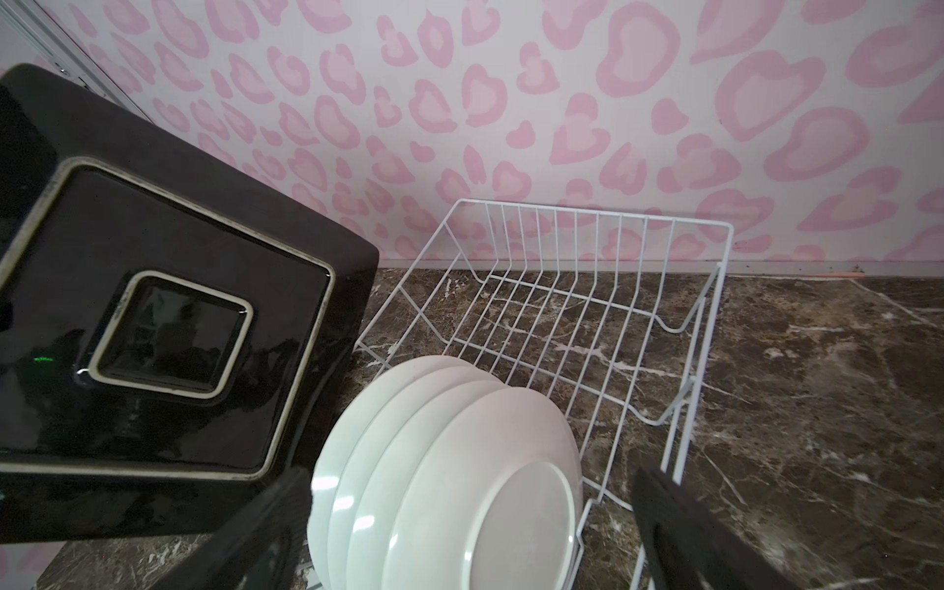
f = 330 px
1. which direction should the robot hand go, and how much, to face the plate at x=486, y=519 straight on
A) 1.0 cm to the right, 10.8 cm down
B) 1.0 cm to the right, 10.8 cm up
A
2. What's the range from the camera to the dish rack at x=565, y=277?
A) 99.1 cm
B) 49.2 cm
B
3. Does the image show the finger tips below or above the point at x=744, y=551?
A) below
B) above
B
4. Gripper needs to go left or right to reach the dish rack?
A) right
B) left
A
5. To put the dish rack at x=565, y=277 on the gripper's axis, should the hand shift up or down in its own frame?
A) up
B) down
B
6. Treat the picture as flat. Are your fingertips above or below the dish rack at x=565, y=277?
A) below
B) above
A
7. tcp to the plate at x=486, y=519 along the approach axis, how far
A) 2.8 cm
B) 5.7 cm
B
